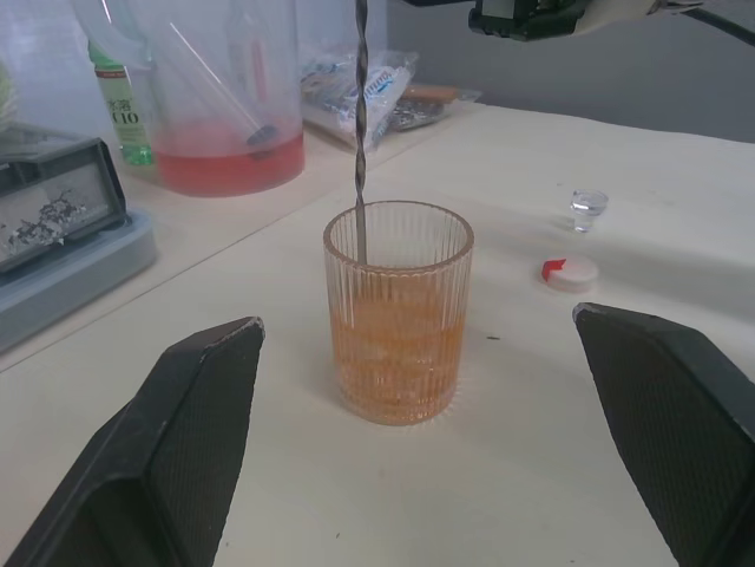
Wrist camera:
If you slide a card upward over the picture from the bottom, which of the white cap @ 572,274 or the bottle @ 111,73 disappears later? The bottle
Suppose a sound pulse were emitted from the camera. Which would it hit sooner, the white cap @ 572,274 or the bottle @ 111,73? The white cap
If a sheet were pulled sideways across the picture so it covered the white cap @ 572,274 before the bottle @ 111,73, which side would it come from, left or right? Right
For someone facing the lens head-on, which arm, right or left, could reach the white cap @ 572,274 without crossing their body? Left
